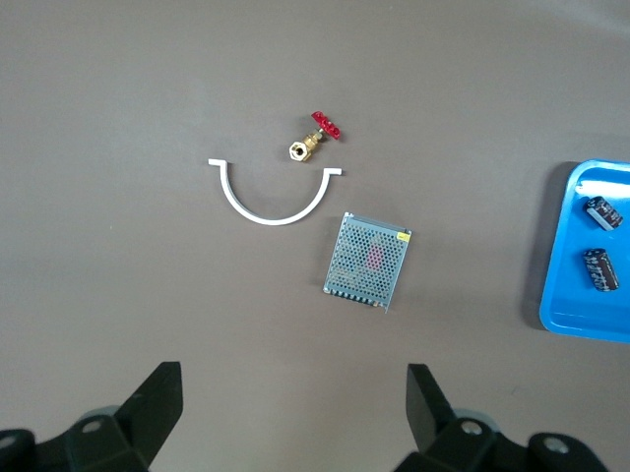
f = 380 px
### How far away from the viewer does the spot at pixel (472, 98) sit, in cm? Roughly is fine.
56 cm

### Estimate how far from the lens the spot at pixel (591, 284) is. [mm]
591 mm

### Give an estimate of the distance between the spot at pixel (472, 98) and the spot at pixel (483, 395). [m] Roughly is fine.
0.47 m

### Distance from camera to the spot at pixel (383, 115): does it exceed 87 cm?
nope

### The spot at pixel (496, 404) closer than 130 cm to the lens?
yep

